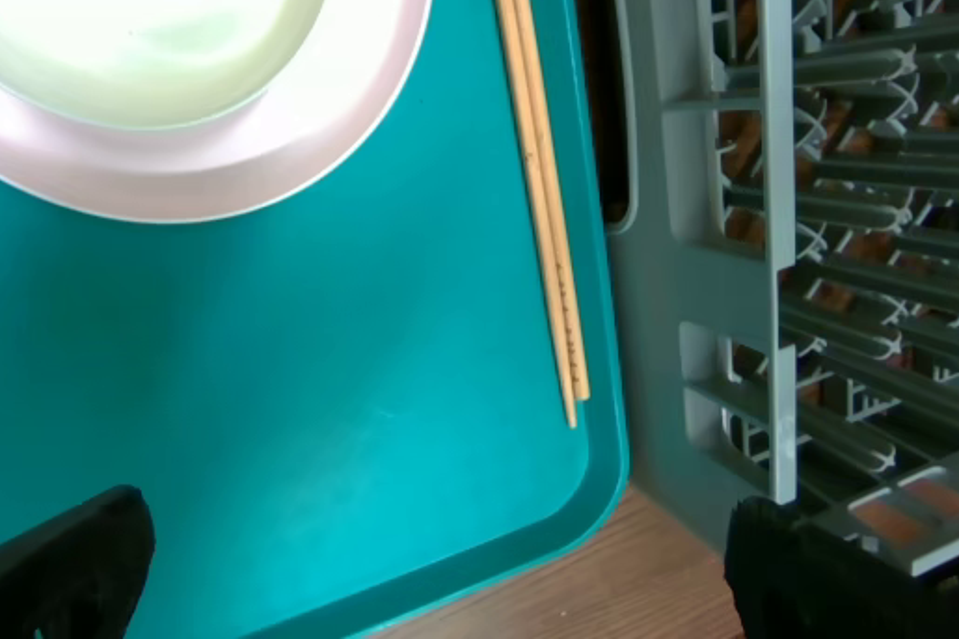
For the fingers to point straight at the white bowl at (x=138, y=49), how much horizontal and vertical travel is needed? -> left: 4 inches, up: 2 inches
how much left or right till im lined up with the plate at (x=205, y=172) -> left: 3 inches
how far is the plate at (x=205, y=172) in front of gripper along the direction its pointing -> approx. 6 inches
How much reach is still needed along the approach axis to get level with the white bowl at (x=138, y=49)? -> approx. 6 inches
